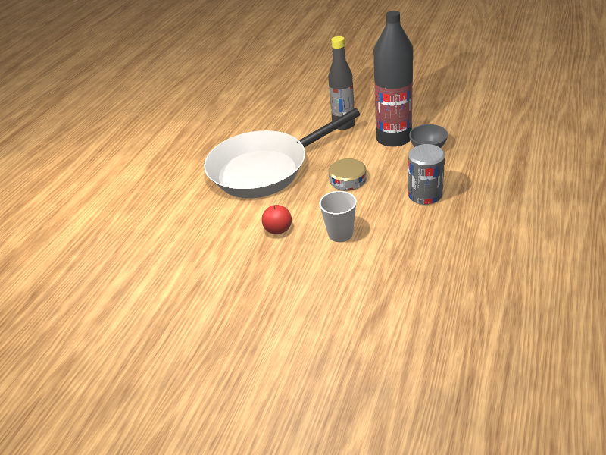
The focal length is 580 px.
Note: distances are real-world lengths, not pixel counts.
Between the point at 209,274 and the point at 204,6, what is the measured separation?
152.4cm

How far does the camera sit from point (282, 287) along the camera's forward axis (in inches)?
43.51

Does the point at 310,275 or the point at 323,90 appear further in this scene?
the point at 323,90

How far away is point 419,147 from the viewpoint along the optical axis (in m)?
1.213

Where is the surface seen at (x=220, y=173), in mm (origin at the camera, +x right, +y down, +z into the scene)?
(-201, -131, 1408)

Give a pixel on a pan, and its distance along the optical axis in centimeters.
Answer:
[263,159], 143.3 centimeters

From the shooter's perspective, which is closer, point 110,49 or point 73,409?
point 73,409

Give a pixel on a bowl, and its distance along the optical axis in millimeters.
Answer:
[428, 135], 1417 millimeters

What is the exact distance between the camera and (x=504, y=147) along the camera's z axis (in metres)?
1.369

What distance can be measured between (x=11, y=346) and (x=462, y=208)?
0.919m

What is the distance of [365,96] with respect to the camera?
63.87 inches

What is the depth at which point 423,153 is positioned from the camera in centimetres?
119.5

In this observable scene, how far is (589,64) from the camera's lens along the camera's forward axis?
1621 mm

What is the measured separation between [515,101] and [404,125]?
346 mm

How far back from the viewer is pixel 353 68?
1.760 m

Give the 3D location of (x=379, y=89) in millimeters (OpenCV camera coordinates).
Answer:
(177, -318, 1338)

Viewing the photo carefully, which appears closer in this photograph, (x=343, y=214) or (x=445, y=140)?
(x=343, y=214)

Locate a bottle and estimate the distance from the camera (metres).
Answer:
[340,83], 1.419 metres

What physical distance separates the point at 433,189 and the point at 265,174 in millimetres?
404

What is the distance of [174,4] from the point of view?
236.6cm
